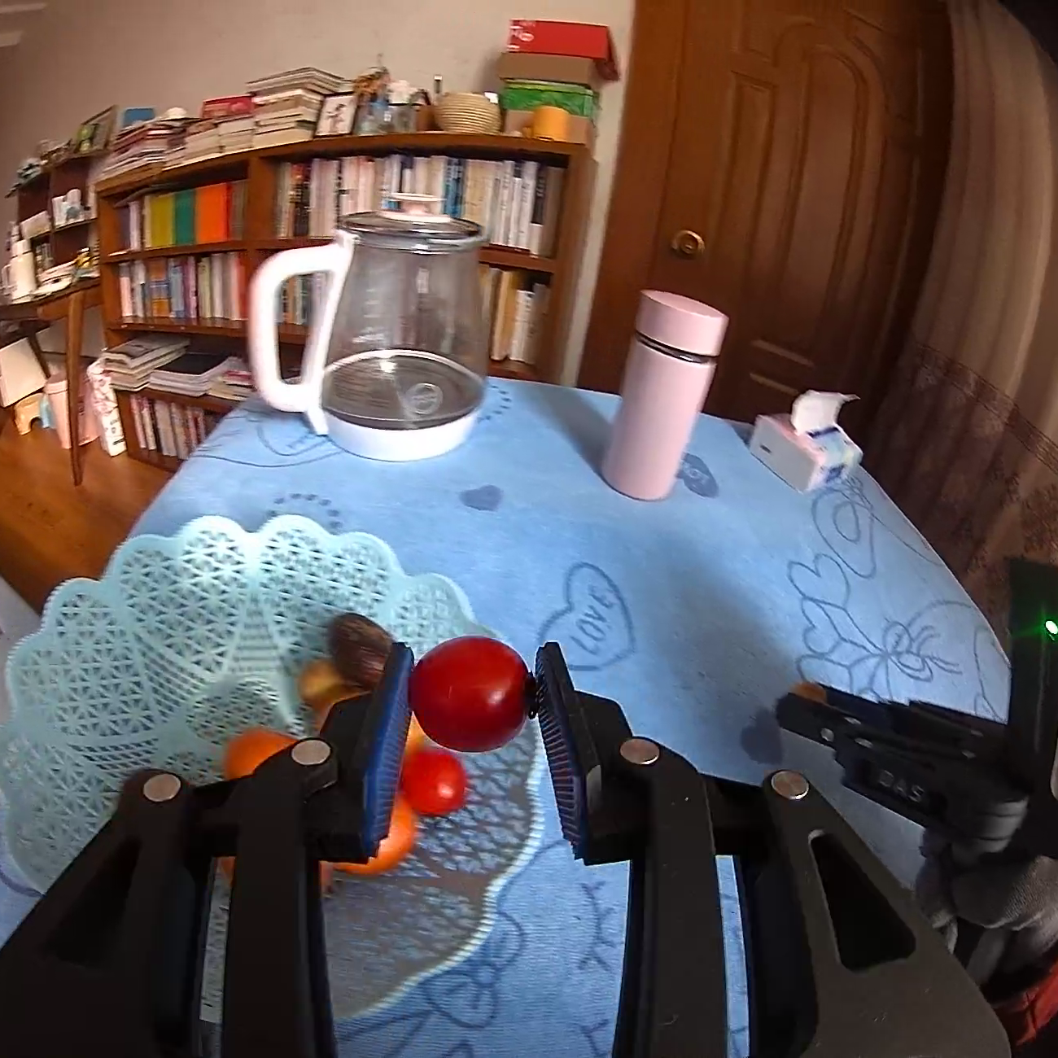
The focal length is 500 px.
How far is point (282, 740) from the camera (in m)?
0.167
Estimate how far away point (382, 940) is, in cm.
12.1
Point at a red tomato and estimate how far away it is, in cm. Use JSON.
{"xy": [467, 692], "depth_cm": 10.5}
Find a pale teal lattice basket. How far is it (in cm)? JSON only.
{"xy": [150, 652], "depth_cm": 19.6}
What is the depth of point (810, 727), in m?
0.181
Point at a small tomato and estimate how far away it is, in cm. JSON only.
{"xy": [435, 782], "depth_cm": 16.6}
